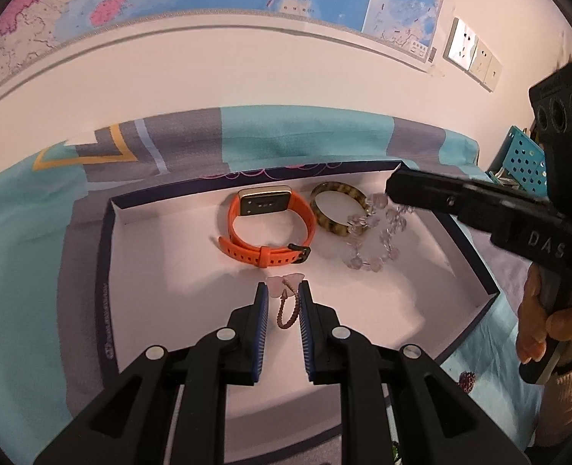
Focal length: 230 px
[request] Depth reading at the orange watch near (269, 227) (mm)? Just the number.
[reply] 186
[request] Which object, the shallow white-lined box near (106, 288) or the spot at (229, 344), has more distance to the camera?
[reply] shallow white-lined box near (106, 288)
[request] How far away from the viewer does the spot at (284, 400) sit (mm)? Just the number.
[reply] 111
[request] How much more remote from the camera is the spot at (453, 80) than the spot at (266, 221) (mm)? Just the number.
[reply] 89
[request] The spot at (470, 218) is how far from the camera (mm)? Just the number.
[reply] 89
